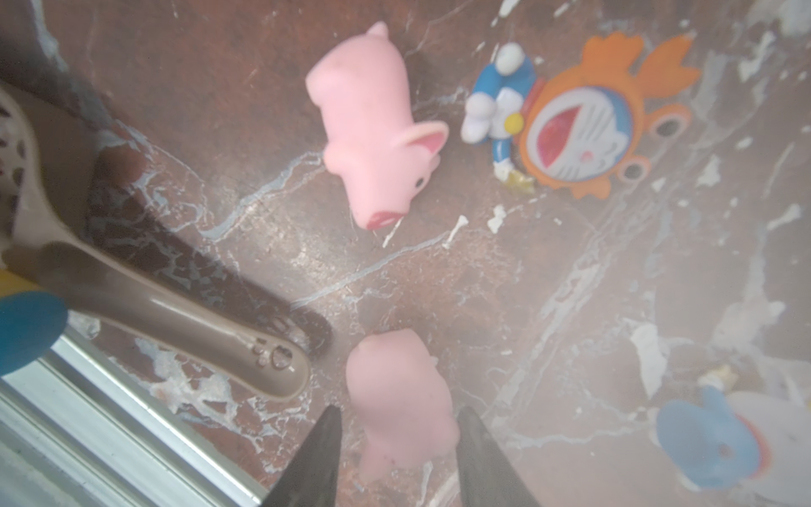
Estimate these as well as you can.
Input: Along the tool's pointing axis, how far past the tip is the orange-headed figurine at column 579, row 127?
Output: 1.2 cm.
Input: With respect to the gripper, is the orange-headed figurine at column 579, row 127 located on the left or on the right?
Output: Right.
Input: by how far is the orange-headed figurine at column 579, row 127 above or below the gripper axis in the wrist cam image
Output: Up 8.2 cm.
